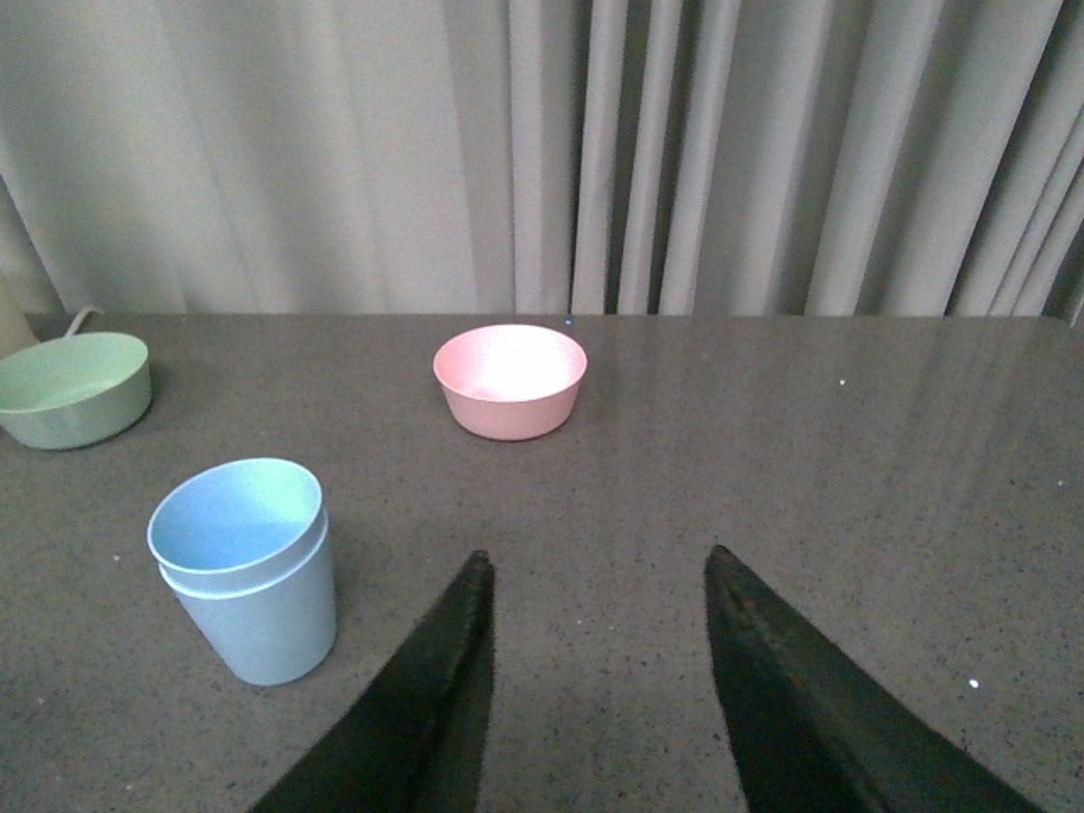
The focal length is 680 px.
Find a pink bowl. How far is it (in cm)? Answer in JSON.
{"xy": [510, 376], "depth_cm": 59.2}
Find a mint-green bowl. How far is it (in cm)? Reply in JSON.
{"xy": [88, 405], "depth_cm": 50.8}
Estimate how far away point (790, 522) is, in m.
0.44
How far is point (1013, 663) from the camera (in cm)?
34.8
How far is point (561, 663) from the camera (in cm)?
35.1
